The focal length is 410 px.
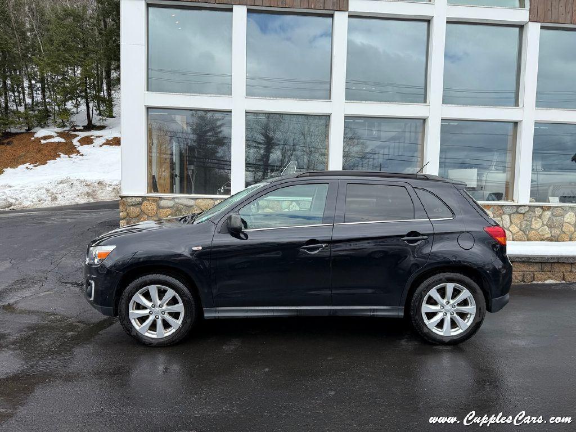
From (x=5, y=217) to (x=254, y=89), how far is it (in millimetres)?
9028

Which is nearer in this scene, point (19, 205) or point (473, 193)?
point (473, 193)

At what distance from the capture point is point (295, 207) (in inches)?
167

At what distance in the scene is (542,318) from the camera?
5.21m

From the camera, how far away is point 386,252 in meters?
4.16

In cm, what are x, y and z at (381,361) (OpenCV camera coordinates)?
(90, 139, 388)

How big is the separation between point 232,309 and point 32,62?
38.5m

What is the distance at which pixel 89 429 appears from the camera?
9.05ft

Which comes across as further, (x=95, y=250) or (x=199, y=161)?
(x=199, y=161)

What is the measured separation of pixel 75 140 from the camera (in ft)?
89.8

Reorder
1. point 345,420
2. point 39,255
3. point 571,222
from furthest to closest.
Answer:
point 571,222 > point 39,255 > point 345,420

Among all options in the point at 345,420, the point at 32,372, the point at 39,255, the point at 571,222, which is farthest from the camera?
the point at 571,222

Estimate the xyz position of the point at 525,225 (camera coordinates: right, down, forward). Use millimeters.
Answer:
(5654, 221, 9664)

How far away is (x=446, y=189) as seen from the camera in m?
4.41

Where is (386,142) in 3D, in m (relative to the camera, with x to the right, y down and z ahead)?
(2.37, -1.79, 9.81)

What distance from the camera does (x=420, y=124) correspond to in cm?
977

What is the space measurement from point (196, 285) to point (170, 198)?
17.8 ft

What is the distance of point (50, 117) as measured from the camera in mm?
31359

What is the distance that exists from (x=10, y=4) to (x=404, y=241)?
42.6 metres

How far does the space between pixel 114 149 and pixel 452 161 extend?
22110mm

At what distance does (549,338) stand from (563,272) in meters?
2.98

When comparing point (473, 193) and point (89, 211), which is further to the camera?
point (89, 211)

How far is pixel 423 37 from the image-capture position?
9773 millimetres
